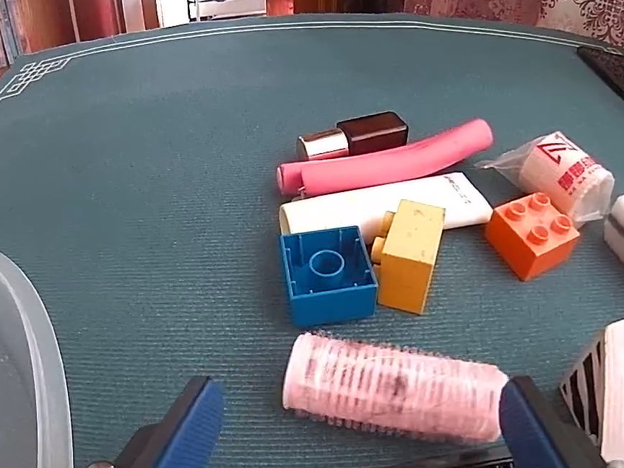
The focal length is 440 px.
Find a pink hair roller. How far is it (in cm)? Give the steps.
Position in the image: (362, 386)
Edges: (388, 432), (401, 350)
Apparent span = √((401 - 388)² + (432 - 350)²) = 83 px
Actual span ≈ 2.4 cm
Depth = focal length × actual span / apparent span = 440 × 2.4 / 83 = 12.7 cm
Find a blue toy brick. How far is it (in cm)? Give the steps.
Position in the image: (330, 279)
Edges: (322, 229), (337, 322)
Apparent span = √((337 - 322)² + (322 - 229)²) = 94 px
Actual span ≈ 3.6 cm
Depth = focal length × actual span / apparent span = 440 × 3.6 / 94 = 16.9 cm
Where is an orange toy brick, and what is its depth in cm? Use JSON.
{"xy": [526, 230], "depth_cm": 18.1}
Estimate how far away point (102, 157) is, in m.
0.235
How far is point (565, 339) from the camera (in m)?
0.166
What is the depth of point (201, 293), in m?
0.172
